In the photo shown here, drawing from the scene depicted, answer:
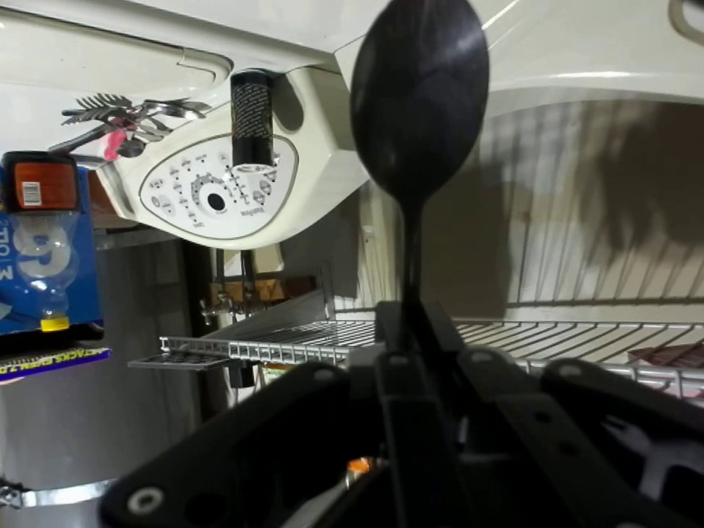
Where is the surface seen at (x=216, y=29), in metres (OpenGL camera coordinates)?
(-0.109, 0.188, -0.427)

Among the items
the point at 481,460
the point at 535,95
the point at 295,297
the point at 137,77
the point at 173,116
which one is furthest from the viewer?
the point at 295,297

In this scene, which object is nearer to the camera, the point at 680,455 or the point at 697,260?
the point at 680,455

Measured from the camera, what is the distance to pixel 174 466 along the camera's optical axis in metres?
0.089

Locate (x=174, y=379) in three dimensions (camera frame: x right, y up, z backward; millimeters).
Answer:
(-449, -293, -1333)

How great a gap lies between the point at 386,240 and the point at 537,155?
0.300 metres

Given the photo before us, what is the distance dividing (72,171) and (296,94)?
419 millimetres

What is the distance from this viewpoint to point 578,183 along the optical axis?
2.339ft

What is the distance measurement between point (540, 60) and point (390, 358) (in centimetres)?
32.6

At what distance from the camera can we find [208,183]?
686mm

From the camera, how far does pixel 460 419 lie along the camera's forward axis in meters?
0.128

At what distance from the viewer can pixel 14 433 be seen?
1.122 m

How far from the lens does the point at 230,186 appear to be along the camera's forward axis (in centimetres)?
66.6

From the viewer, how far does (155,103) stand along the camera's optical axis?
1.816ft

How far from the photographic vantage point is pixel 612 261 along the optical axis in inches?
27.20

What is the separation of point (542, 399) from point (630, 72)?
33.1 cm

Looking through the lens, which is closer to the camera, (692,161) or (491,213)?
(692,161)

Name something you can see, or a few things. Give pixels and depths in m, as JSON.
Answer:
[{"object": "spoon", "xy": [419, 100], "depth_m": 0.152}]
